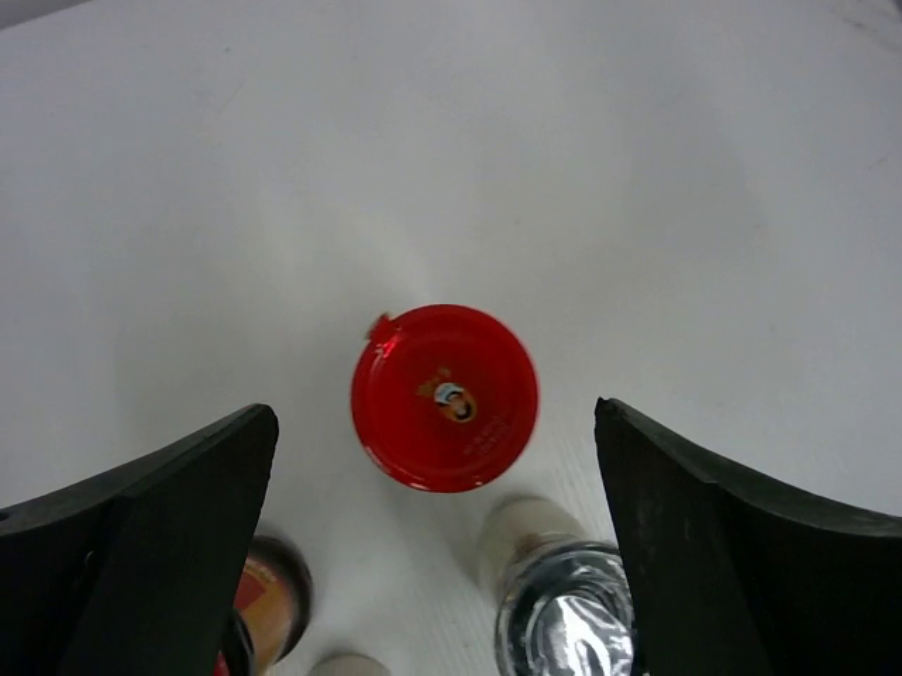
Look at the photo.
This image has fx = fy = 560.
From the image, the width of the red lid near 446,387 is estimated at 6 centimeters.
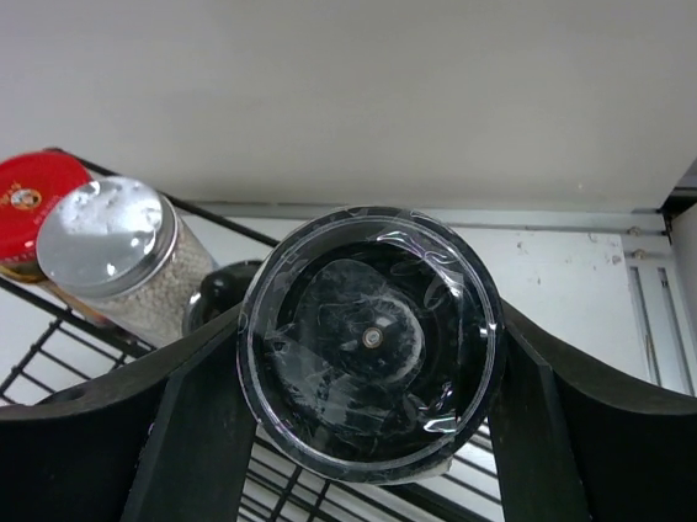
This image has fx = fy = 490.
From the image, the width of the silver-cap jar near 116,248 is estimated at 7 centimeters.
